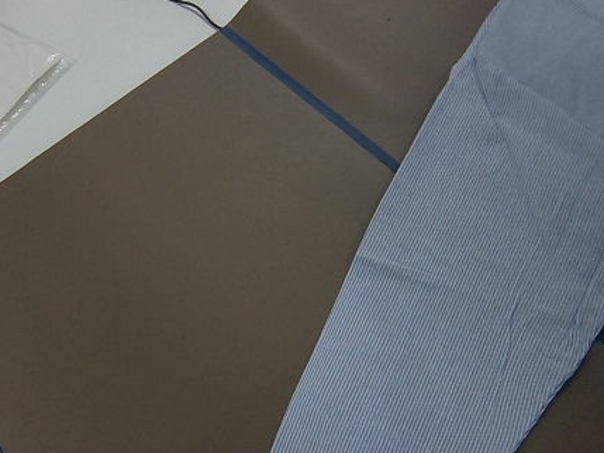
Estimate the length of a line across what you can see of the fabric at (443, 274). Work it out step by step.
Real size ~ 18.3 cm
Endpoints: (366, 233), (585, 351)
Size in pixels = sqrt((585 - 366)**2 + (351 - 233)**2) = 249 px
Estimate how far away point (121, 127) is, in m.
0.63
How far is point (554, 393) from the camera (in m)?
0.46
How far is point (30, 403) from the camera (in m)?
0.52
